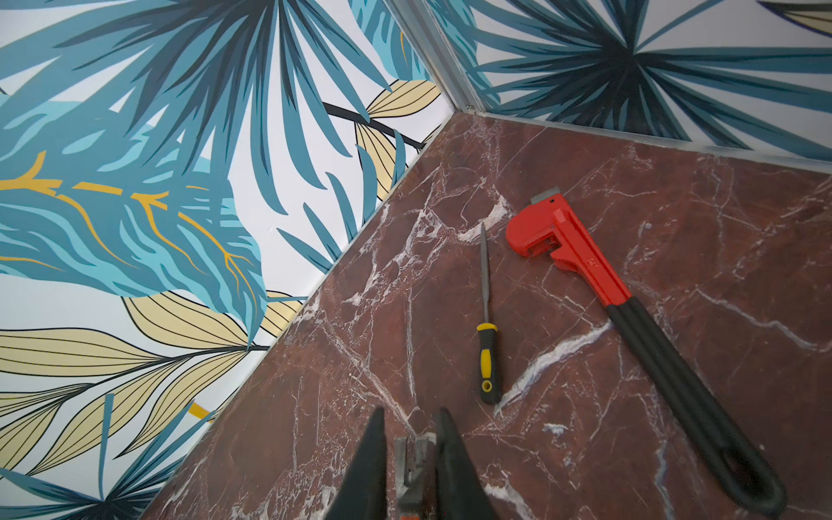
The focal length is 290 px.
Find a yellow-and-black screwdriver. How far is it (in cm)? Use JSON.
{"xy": [486, 329], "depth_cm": 25.9}
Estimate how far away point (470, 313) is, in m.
0.29
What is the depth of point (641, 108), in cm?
29.0
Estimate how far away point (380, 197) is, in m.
0.52
